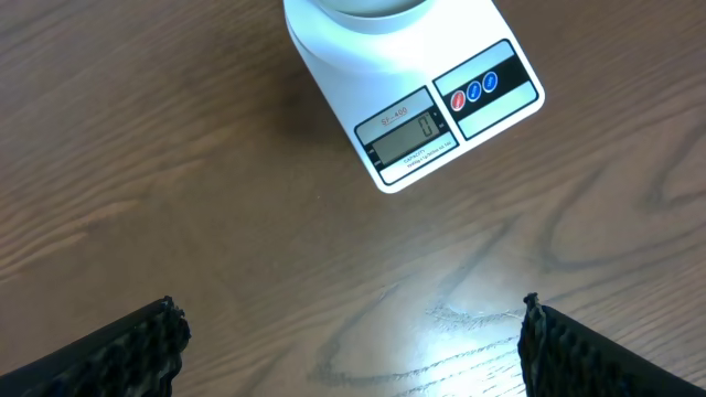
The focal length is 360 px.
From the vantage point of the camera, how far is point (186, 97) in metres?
0.325

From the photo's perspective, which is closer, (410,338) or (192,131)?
(410,338)

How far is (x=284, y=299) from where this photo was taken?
308 mm

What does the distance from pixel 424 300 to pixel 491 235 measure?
0.077 meters

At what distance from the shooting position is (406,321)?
0.296 metres

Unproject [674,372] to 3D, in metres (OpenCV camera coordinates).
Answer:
(0.246, 0.133, 0.274)

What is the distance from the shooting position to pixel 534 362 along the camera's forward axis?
0.309ft

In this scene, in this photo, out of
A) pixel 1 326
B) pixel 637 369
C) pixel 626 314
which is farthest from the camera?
pixel 1 326

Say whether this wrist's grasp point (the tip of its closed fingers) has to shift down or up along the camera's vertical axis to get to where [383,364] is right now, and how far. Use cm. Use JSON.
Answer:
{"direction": "down", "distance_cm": 10.3}

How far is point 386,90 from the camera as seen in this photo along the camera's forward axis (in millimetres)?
284

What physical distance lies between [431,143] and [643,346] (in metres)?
0.229

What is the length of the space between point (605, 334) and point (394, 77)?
263mm

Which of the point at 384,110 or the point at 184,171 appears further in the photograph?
the point at 184,171

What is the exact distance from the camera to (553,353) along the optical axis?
85 mm

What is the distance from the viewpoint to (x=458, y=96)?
0.924 feet

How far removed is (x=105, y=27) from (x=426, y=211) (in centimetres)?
34.6

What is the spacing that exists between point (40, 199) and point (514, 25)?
0.457 meters

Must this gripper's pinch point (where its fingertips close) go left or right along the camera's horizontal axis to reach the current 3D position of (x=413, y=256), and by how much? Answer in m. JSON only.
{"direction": "right", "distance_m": 0.048}

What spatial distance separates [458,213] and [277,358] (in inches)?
7.76

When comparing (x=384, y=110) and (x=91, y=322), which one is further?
(x=91, y=322)

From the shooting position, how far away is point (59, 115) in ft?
1.107

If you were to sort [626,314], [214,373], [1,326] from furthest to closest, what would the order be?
1. [1,326]
2. [214,373]
3. [626,314]

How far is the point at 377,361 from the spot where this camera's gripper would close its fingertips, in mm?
227

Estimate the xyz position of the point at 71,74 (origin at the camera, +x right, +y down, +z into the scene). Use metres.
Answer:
(-0.272, -0.120, 0.338)

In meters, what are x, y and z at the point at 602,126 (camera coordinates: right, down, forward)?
(0.200, -0.059, 0.288)

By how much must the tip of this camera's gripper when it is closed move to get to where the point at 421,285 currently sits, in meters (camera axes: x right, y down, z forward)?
(0.056, 0.037, 0.201)

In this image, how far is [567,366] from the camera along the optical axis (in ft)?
0.261
